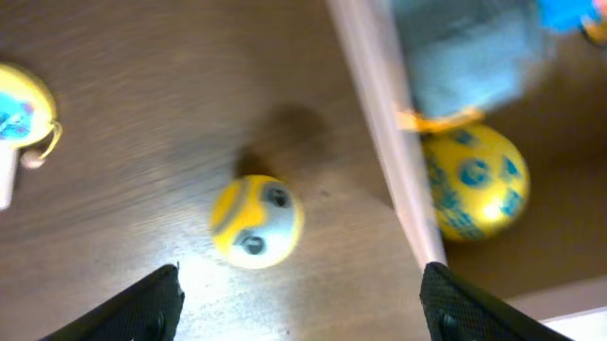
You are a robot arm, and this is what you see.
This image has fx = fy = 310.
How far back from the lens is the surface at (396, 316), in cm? roughly 28.2 centimetres
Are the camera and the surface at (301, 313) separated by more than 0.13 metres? yes
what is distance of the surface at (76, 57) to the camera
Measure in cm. roughly 18.6 centimetres
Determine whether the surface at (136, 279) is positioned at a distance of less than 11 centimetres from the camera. no
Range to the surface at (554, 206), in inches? roughly 7.3 inches
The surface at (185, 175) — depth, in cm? roughly 22.0 centimetres
